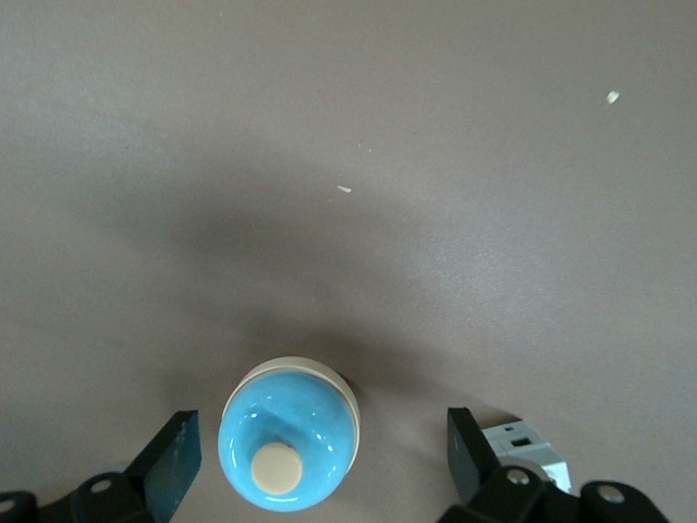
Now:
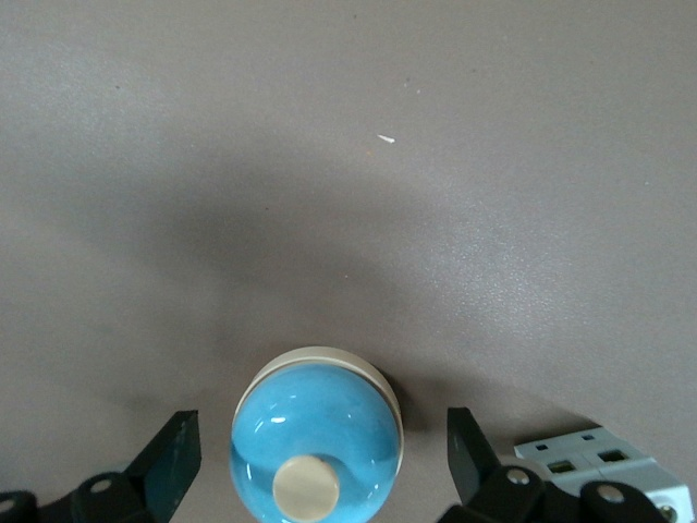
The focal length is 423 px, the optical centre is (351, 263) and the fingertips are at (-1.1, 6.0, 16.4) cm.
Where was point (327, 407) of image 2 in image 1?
[295, 406]
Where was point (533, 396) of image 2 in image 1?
[466, 393]
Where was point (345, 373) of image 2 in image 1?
[312, 379]
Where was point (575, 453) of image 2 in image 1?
[494, 441]
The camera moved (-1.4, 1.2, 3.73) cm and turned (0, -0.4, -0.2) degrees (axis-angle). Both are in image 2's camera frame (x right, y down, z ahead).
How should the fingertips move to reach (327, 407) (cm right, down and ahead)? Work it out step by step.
Match in image 1: (295, 406)
Lens distortion: small
With the camera's turn undone = (295, 406) rotated by (0, 0.4, 0.2) degrees = (298, 406)
Shift in x = 298 − 327 = -29 px
Pixels from centre = 298 − 351 = -53 px
Depth = (focal length × move right − pixels from centre × move ahead) / shift = (423 × (-1.4) − (-53) × 3.73) / (-29) = (-592.2 − (-197.69)) / (-29) = -394.51 / (-29) = 13.6 cm
Right of the camera = (x − centre x) × depth / focal length = (327 − 351) × 13.6 / 423 = -0.8 cm
Down from the camera = (y − centre y) × depth / focal length = (407 − 263) × 13.6 / 423 = 4.6 cm
From the fingertips = (right, down, depth) − fingertips = (-0.8, 4.6, 13.6) − (-1.1, 6.0, 16.4) = (0.3, -1.4, -2.8) cm
Would the fingertips close on that exact spot? maybe
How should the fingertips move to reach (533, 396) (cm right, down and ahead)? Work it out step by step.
Match in image 1: (466, 393)
Lens distortion: small
With the camera's turn undone = (466, 393) rotated by (0, 0.4, 0.2) degrees = (469, 394)
Shift in x = 469 − 533 = -64 px
Pixels from centre = 469 − 351 = 118 px
Depth = (focal length × move right − pixels from centre × move ahead) / shift = (423 × (-1.4) − 118 × 3.73) / (-64) = (-592.2 − 440.14) / (-64) = -1032.34 / (-64) = 16.1 cm
Right of the camera = (x − centre x) × depth / focal length = (533 − 351) × 16.1 / 423 = 6.9 cm
Down from the camera = (y − centre y) × depth / focal length = (396 − 263) × 16.1 / 423 = 5.1 cm
From the fingertips = (right, down, depth) − fingertips = (6.9, 5.1, 16.1) − (-1.1, 6.0, 16.4) = (8.0, -0.9, -0.3) cm
Would the fingertips close on that exact spot? no
